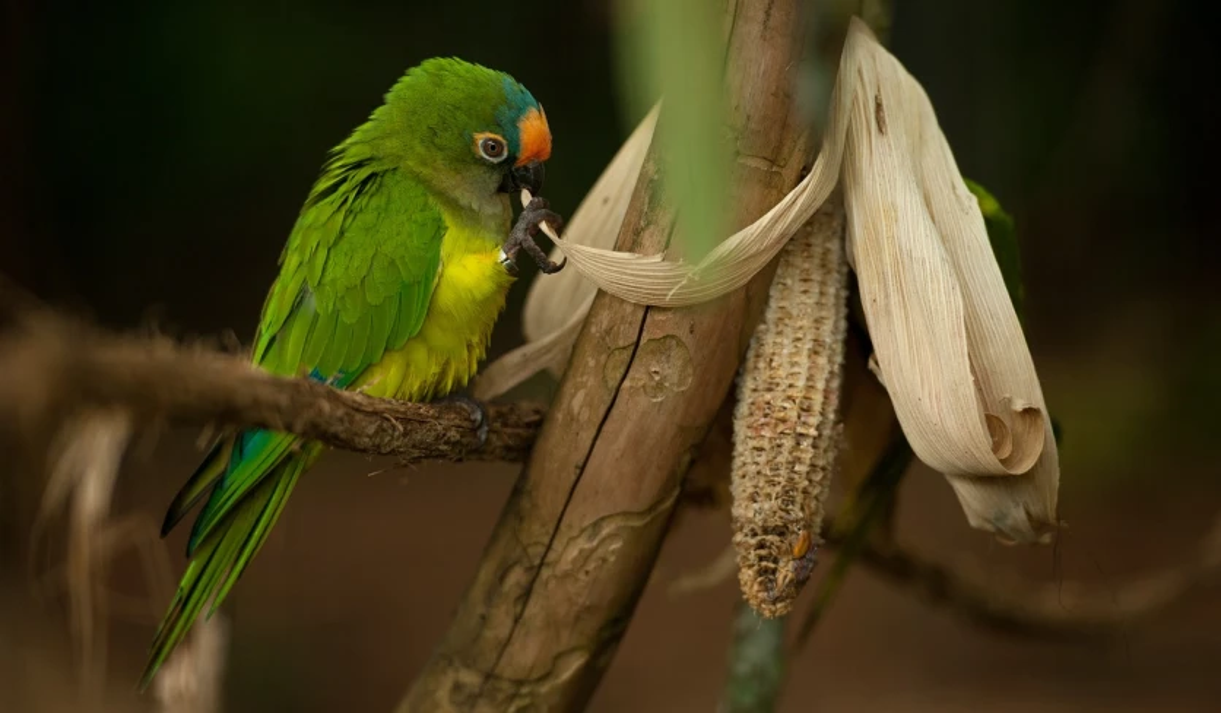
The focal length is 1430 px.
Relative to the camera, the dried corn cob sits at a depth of 476 millimeters.
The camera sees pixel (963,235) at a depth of 488 millimeters.
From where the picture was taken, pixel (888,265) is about 474 millimeters away.
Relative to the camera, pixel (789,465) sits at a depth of 476 millimeters.
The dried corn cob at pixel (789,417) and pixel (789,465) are 16 millimeters apart.
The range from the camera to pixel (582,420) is 484 millimeters.
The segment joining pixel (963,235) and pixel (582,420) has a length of 144 millimeters.
